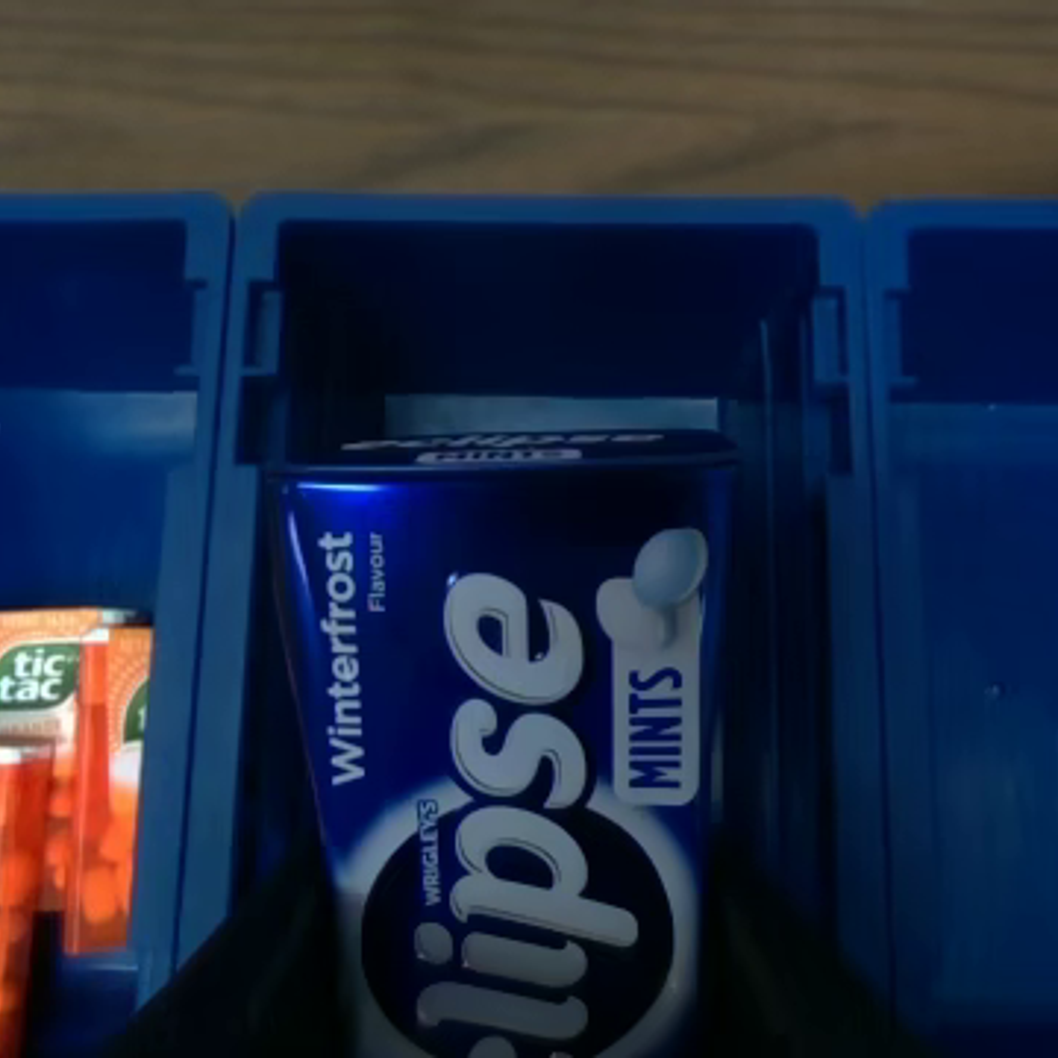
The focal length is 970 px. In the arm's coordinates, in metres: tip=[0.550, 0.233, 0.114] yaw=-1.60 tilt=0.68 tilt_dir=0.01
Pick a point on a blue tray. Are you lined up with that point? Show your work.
Blue tray: pixel (859, 589)
Going straight down, the gripper lands at: (547, 833)
Offset right in the picture ≈ 0.044 m
Offset up in the picture ≈ 0.031 m
Picture right, in the arm's axes = (cos(yaw), sin(yaw)) = (cos(-1.60), sin(-1.60)) = (-0.029, -1.000)
Picture up, in the arm's axes = (-sin(yaw), cos(yaw)) = (1.000, -0.029)
Move = offset right × picture right + offset up × picture up = 0.044 × (-0.029, -1.000) + 0.031 × (1.000, -0.029) = (0.030, -0.045) m
Goal = tip + move = (0.550, 0.233) + (0.030, -0.045) = (0.580, 0.188) m
Length of the move = √(0.030² + (-0.045)²) = 0.054 m
Lined up (within 0.02 m)? 0.054 ≥ 0.02, so no
